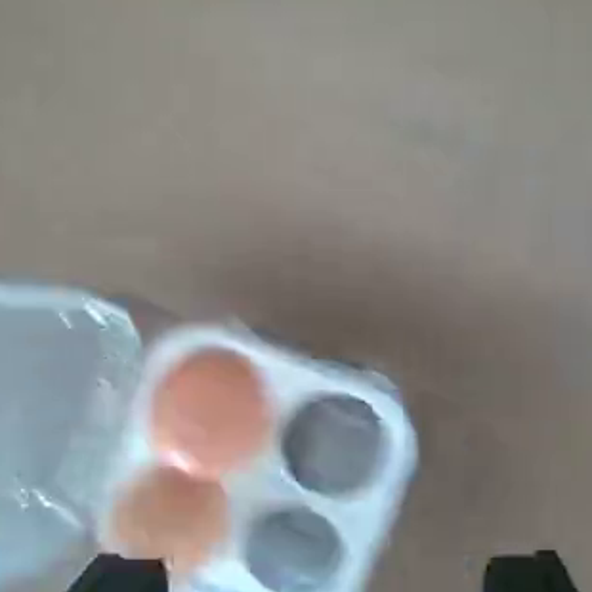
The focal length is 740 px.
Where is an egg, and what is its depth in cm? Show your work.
Pixel: (209, 403)
Edge pixels: (153, 442), (263, 387)
Apparent size = sqrt((263 - 153)^2 + (442 - 387)^2) = 123 px
True size ≈ 4.0 cm
Depth = focal length * true size / apparent size = 740 * 4.0 / 123 = 24.1 cm
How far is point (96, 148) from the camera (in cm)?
28.1
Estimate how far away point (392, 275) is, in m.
0.286
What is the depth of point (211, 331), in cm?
26.2
